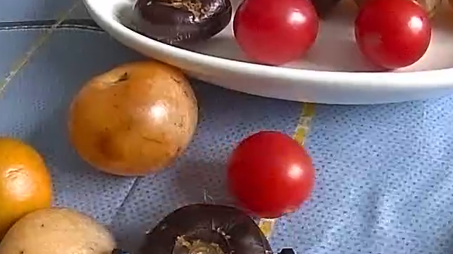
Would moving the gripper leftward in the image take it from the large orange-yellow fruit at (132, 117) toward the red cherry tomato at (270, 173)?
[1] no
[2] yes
[1] no
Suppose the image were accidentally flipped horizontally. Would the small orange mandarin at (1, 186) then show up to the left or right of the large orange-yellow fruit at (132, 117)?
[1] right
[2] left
[1] right
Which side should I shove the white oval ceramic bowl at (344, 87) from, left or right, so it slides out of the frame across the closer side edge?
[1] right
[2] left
[2] left
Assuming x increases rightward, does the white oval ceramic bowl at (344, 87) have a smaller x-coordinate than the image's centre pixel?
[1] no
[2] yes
[1] no
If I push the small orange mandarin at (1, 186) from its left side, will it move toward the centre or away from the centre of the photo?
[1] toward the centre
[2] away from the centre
[1] toward the centre
